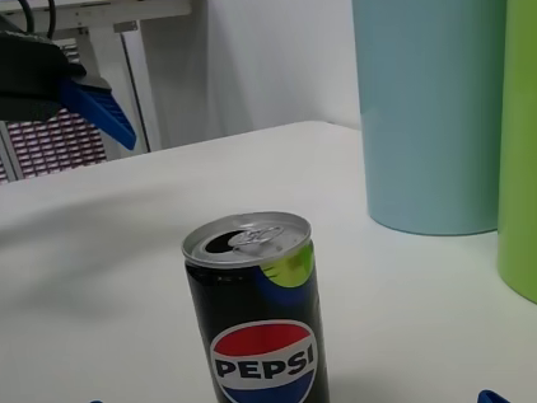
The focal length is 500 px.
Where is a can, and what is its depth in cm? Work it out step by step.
Pixel: (256, 300)
Edge pixels: (205, 347), (321, 329)
Size in the image = sqrt((321 - 205)^2 + (347 - 329)^2) = 117 px
True size: about 4.7 cm
Depth = focal length * true size / size in the image = 500 * 4.7 / 117 = 20.1 cm
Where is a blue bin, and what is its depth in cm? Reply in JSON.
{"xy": [428, 32], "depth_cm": 35.2}
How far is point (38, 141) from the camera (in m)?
3.131
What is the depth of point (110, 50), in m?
1.462
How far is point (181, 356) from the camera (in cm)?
30.7
